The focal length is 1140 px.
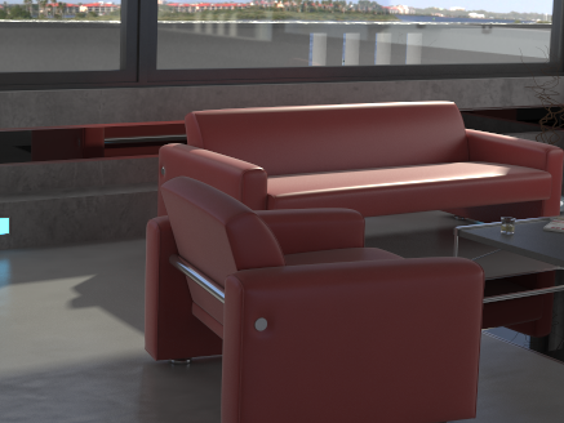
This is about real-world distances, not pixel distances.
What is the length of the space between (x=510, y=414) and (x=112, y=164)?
12.6 ft

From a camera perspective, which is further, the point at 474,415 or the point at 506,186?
the point at 506,186

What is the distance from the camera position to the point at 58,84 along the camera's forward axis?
7576 mm

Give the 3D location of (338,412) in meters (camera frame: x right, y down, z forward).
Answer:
(0.21, 0.75, 4.38)

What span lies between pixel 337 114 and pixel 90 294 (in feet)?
7.95

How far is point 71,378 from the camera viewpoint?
16.3 feet

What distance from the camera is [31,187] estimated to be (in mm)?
7531

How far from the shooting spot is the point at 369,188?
274 inches

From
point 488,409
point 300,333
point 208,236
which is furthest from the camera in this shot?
point 488,409

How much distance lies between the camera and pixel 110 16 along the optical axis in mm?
7773

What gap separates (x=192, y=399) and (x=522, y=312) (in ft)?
7.40

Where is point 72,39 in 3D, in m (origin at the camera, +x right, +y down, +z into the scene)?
(-1.42, -1.17, 7.65)

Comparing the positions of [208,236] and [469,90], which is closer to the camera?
[208,236]

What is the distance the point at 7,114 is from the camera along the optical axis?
7.33 meters

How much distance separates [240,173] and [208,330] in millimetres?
1530

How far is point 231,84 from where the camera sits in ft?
27.4

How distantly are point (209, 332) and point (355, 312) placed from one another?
42.6 inches

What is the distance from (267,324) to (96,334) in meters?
1.64

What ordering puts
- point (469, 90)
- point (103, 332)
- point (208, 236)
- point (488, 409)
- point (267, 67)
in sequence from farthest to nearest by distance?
point (469, 90), point (267, 67), point (103, 332), point (488, 409), point (208, 236)

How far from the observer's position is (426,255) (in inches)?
295

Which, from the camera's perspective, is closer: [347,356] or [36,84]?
[347,356]

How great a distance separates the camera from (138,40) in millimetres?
7865

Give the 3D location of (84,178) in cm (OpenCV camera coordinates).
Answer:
(-135, -22, 774)
